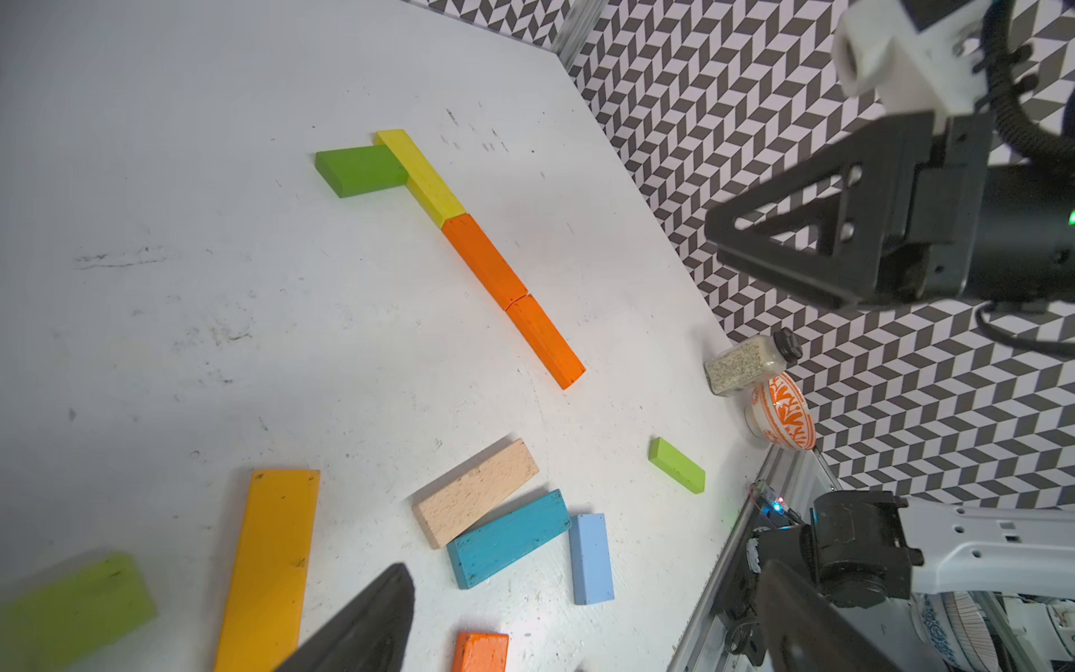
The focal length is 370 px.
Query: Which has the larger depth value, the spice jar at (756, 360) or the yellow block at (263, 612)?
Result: the spice jar
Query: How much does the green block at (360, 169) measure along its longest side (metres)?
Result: 0.064 metres
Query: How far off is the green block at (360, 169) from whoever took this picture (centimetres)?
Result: 30.3 centimetres
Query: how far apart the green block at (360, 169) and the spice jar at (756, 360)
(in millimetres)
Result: 463 millimetres
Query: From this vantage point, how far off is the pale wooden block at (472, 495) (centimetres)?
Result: 25.8 centimetres
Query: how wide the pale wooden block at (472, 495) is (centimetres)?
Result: 3.0 centimetres
